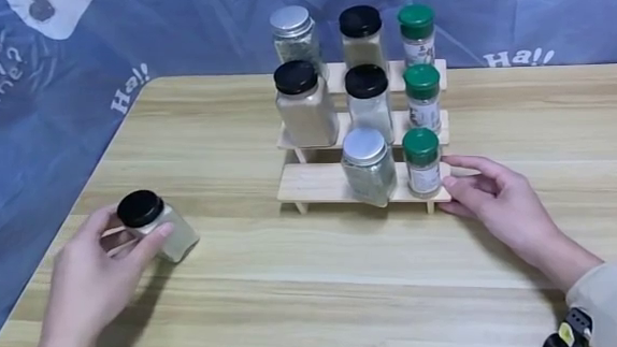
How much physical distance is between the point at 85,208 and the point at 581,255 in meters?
0.586

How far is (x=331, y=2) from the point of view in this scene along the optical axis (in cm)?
63.9

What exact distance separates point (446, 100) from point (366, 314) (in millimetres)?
332

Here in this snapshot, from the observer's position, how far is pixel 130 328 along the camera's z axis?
23.22 inches

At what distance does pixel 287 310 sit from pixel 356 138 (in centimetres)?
21.3

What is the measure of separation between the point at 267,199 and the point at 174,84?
0.303 m

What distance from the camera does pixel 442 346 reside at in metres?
0.501

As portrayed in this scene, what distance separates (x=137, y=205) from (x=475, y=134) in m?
0.410

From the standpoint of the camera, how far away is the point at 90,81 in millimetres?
709

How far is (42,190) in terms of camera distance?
2.137 ft

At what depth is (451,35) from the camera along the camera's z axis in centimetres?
66.4

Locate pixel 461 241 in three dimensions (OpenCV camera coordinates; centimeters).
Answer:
(17.1, 8.3, 55.6)

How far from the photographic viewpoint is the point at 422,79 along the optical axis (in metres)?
0.485

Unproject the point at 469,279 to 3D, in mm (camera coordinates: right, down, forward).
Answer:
(170, 122, 529)

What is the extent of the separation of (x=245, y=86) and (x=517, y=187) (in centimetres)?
44.6

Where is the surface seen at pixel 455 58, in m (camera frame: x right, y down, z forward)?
(0.217, -0.187, 0.696)

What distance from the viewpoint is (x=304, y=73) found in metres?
0.501

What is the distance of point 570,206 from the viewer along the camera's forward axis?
1.791 feet
